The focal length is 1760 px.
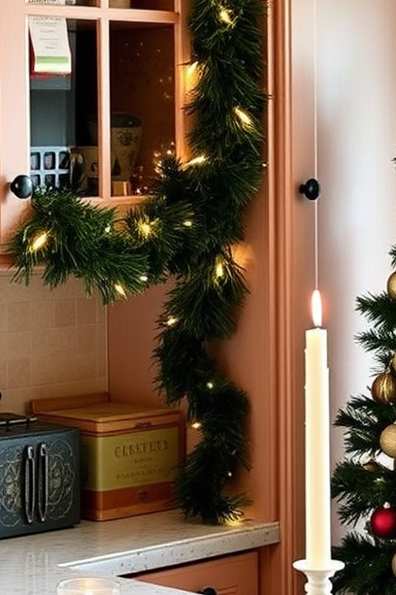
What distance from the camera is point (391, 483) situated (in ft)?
10.6

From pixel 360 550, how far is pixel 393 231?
2.20ft

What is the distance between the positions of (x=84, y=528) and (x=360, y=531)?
1.85 feet

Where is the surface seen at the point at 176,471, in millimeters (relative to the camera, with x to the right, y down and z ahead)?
(-43, 337, 3454)

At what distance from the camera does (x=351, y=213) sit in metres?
3.45

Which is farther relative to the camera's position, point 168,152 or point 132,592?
point 168,152

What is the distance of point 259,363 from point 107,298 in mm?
385

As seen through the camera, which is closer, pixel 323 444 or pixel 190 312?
pixel 323 444

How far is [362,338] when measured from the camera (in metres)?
3.30

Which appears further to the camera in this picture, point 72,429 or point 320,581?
point 72,429

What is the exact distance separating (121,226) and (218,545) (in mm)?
608

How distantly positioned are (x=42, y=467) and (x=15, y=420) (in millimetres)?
133

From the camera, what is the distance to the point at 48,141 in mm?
3057

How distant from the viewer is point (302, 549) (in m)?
3.38

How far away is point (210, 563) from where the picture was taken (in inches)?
127

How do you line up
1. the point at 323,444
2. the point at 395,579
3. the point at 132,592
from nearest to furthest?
the point at 323,444 < the point at 132,592 < the point at 395,579

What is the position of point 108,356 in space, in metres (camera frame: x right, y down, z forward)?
(-0.19, 0.12, 3.67)

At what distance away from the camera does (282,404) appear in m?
3.31

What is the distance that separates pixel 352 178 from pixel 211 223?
1.13 ft

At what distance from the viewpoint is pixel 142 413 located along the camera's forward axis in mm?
3448

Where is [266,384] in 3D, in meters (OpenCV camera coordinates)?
(0.13, 0.16, 3.33)

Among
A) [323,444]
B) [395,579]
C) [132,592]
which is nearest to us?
[323,444]

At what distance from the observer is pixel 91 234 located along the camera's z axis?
3.01 meters
